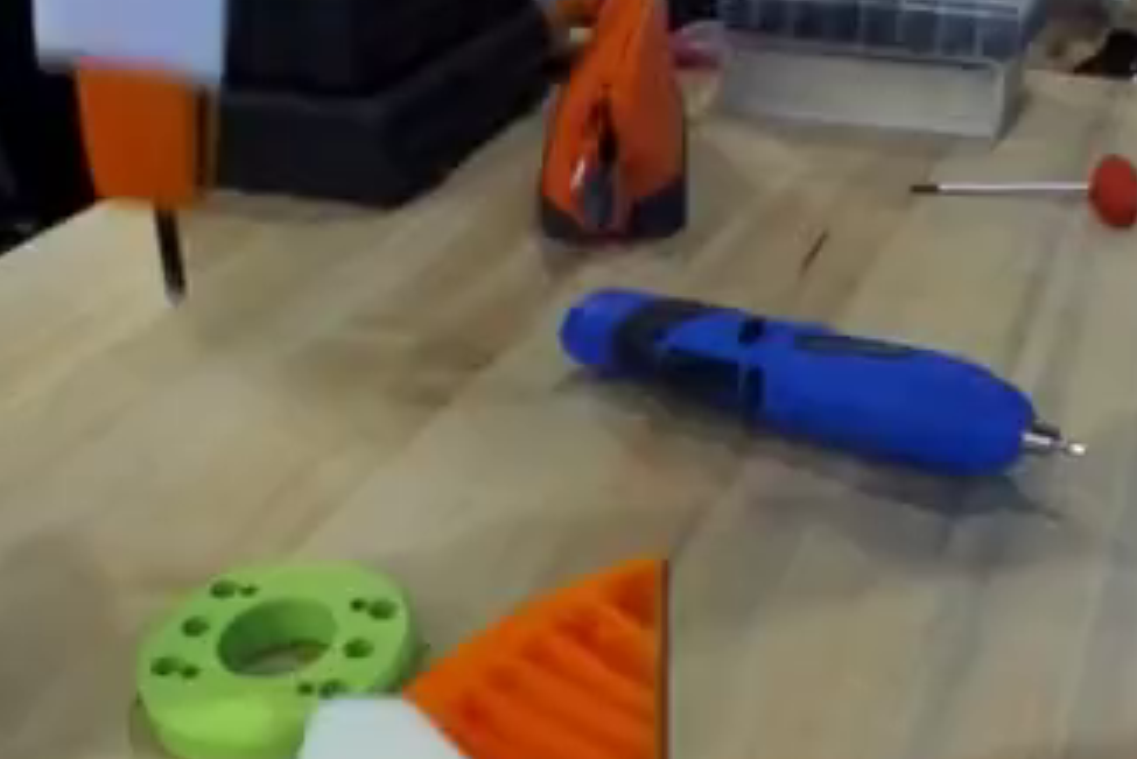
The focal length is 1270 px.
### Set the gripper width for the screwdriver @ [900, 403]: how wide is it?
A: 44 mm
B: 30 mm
A

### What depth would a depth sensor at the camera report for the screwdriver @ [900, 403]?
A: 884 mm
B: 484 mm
B

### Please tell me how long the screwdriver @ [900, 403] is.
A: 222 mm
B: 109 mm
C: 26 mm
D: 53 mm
A

